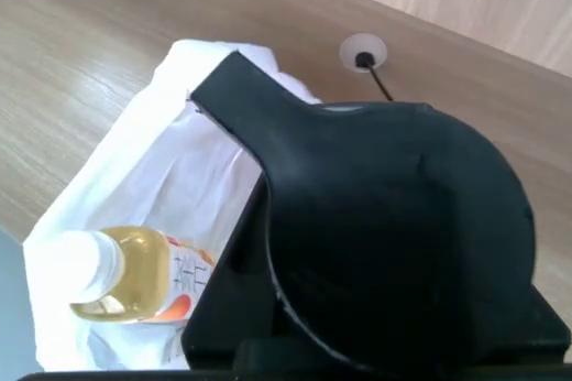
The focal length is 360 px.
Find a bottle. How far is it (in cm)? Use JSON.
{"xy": [132, 275], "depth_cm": 22.3}
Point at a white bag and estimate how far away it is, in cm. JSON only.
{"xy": [166, 177], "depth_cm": 39.3}
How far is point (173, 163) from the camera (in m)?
0.396
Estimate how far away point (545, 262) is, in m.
0.355
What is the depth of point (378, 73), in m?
0.446
